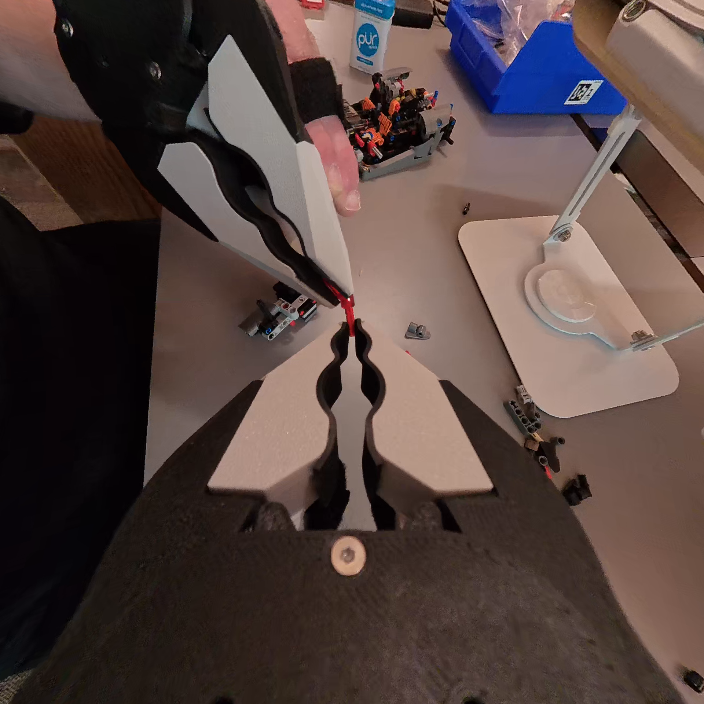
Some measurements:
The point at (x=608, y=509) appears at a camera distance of 23.1 centimetres.
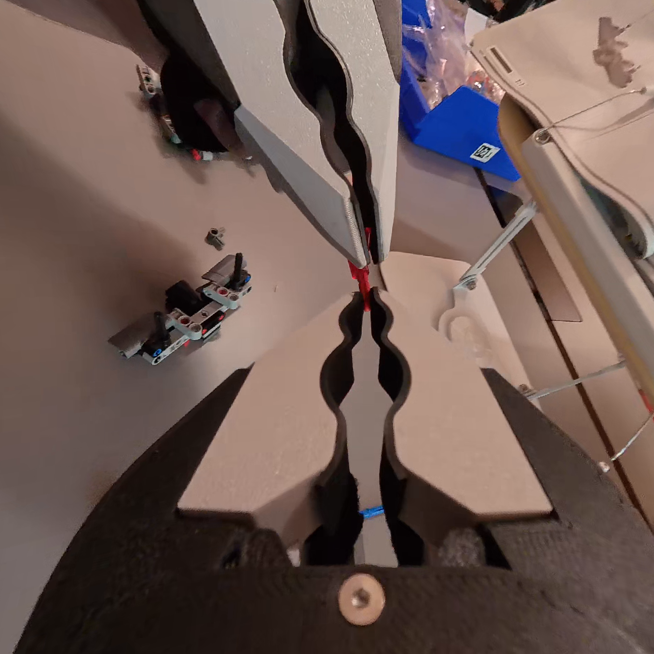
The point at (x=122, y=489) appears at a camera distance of 7.0 centimetres.
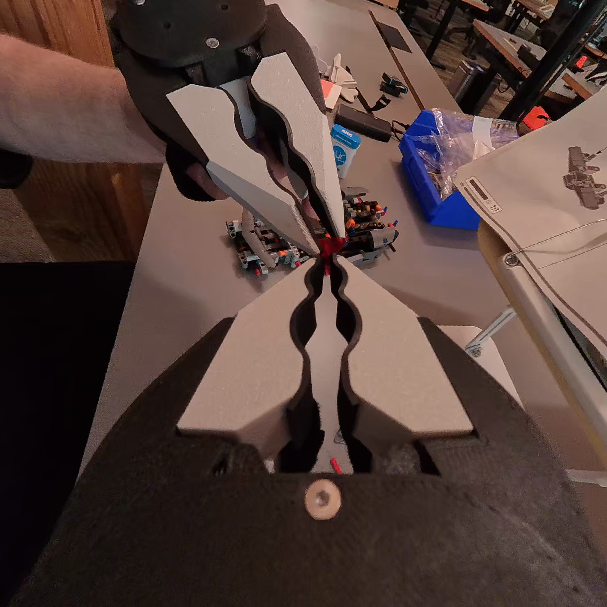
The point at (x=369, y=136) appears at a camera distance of 64.5 centimetres.
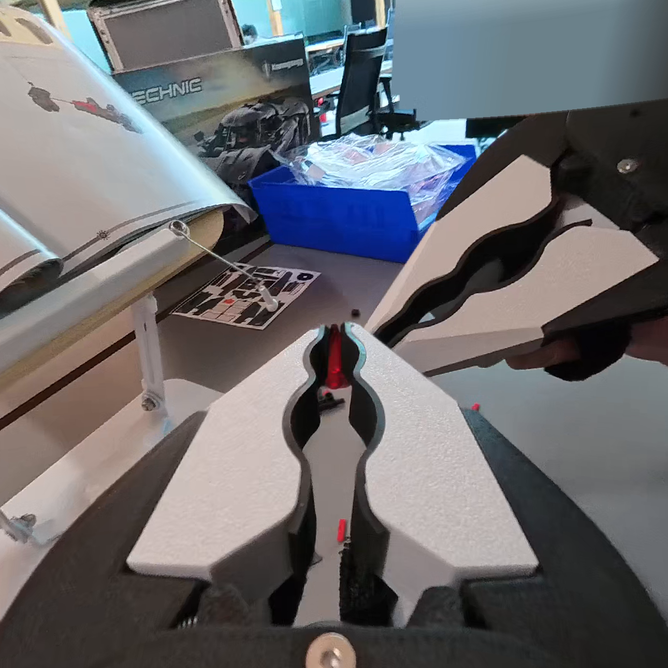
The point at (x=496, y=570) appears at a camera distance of 6.0 centimetres.
